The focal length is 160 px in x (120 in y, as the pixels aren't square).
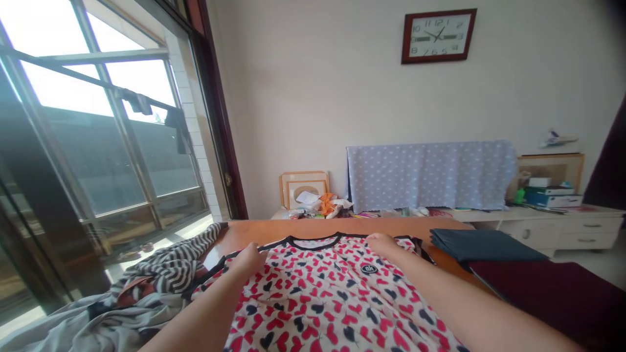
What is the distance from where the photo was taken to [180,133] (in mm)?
2048

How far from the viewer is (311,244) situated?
0.581 m

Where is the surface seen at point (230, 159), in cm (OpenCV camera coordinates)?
(-68.9, -22.7, 127.6)

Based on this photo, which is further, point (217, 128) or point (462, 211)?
point (462, 211)

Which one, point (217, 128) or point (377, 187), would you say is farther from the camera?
point (377, 187)

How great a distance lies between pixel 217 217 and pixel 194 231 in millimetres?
1408

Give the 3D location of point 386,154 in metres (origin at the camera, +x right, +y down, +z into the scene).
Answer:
(0.588, -0.284, 1.266)

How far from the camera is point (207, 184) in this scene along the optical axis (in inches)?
54.67

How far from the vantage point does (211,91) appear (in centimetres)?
108.2

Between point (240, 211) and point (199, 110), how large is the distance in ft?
3.535

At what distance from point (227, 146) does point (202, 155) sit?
0.241 meters

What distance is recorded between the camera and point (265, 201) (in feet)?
6.197

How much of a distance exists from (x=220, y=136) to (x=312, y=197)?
990 millimetres

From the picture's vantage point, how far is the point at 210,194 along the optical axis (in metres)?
1.413

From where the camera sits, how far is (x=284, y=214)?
56.87 inches

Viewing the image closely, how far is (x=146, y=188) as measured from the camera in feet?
7.499

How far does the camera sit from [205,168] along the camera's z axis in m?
1.321

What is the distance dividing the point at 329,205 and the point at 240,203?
80.2 centimetres

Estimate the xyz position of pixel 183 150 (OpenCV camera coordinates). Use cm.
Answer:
(-174.7, -52.5, 208.0)

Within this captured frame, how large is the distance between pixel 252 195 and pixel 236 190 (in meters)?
0.425
